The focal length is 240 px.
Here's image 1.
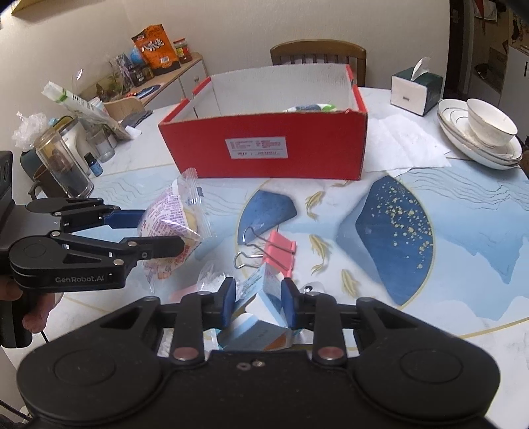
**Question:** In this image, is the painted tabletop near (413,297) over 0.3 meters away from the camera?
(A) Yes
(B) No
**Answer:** (B)

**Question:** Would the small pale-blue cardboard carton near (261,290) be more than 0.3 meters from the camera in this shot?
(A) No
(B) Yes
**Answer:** (A)

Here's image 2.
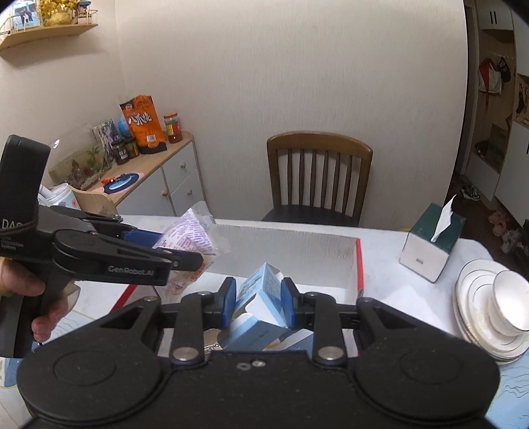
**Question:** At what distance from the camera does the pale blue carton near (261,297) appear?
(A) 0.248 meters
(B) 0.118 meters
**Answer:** (B)

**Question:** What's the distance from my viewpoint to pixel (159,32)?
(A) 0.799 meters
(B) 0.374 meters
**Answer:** (A)

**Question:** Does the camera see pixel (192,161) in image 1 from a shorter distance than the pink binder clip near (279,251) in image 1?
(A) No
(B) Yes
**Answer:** (A)

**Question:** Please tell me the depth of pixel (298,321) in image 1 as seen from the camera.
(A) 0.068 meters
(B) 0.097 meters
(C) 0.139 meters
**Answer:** (B)

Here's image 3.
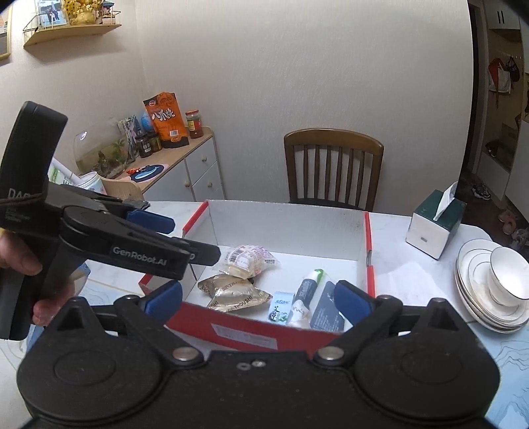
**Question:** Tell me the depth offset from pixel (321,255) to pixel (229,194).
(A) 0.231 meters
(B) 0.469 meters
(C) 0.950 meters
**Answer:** (C)

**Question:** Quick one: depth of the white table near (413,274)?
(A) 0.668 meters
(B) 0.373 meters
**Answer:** (B)

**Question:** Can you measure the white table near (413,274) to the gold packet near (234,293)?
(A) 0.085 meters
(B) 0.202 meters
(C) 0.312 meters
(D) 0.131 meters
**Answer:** (C)

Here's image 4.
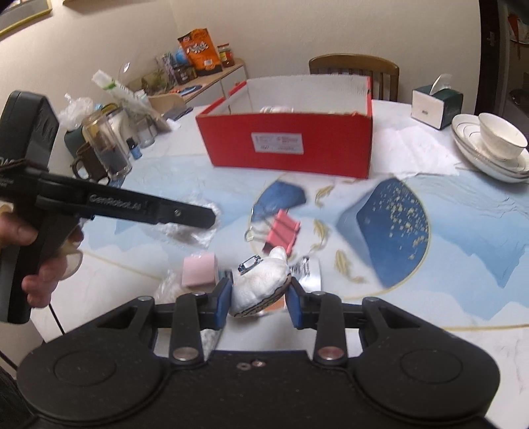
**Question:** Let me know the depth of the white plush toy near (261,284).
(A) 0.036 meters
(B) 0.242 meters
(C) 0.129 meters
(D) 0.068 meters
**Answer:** (C)

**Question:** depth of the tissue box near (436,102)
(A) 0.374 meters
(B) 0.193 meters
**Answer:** (A)

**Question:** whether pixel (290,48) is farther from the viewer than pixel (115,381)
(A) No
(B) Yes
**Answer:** (B)

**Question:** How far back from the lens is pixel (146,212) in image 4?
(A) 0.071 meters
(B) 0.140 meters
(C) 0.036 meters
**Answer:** (B)

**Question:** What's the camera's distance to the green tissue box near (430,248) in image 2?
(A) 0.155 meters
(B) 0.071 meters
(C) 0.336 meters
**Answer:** (C)

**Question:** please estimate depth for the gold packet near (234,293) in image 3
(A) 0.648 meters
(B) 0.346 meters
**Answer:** (B)

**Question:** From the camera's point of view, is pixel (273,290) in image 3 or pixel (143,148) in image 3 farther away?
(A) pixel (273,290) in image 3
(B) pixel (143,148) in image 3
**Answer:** (B)

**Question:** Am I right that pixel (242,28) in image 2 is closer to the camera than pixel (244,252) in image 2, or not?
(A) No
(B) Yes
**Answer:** (A)

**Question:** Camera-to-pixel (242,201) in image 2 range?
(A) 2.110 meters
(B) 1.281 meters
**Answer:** (B)

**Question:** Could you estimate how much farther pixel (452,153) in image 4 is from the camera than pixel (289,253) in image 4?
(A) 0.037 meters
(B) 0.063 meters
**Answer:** (B)

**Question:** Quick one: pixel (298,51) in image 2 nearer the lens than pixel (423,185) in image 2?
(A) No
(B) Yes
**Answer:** (B)

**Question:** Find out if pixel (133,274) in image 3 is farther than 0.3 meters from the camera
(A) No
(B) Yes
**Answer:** (B)

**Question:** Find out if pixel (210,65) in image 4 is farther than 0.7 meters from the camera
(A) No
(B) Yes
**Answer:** (B)

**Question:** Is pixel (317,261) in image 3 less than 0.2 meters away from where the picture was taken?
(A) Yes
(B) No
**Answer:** (B)

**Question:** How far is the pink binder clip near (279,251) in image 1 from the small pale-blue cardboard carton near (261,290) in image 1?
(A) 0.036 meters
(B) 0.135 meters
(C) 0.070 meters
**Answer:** (B)

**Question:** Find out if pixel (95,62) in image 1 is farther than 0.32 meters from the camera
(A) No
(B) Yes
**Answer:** (B)

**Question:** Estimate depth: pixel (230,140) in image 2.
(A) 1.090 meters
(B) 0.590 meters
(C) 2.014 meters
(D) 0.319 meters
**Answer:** (A)

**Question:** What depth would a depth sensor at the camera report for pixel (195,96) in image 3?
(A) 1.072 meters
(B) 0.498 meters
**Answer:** (A)

